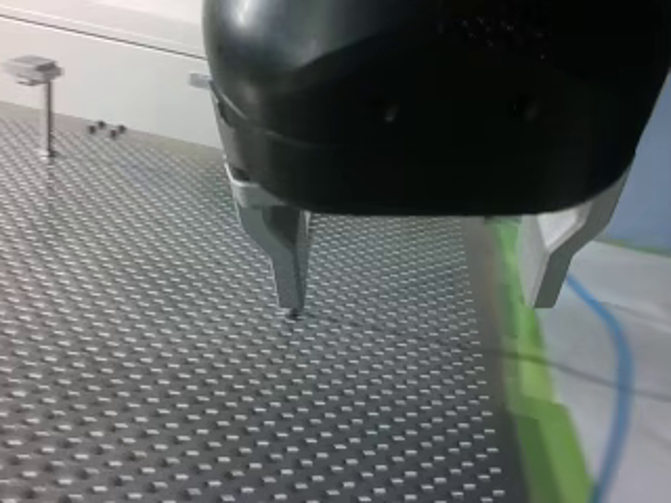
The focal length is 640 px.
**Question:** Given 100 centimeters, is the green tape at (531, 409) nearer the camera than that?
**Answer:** Yes.

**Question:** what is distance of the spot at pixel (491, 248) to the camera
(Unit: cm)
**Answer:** About 78.8 centimeters.

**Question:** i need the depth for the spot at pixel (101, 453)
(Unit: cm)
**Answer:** About 39.1 centimeters.

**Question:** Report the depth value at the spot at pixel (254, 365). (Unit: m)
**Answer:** About 0.489 meters.

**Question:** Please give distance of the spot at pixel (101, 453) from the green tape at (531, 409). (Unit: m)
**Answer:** About 0.319 meters.

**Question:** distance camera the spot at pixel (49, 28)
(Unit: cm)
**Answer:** About 133.3 centimeters.

